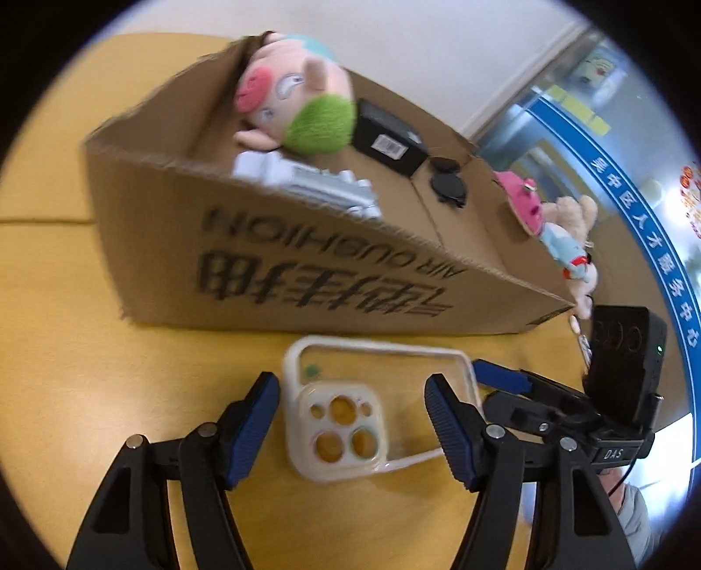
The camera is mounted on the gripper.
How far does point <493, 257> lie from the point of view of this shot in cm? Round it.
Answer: Around 37 cm
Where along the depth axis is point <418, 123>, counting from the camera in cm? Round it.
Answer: Around 35 cm
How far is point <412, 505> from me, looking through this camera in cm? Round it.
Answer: Around 14 cm
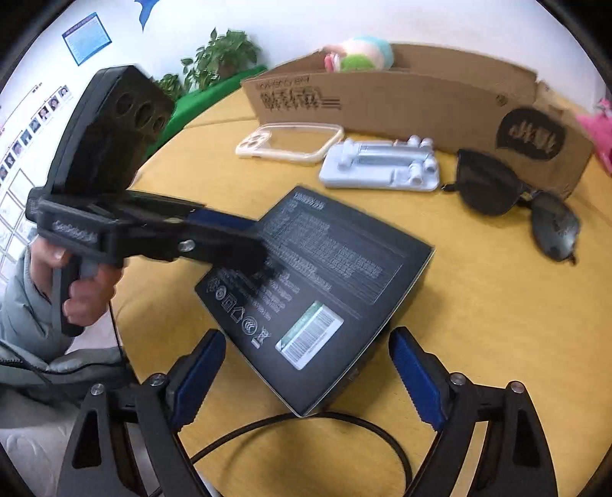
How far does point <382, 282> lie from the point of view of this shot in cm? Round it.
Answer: Around 11 cm
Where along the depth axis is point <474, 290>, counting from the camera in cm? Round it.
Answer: Around 13 cm
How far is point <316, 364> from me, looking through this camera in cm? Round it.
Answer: Around 10 cm
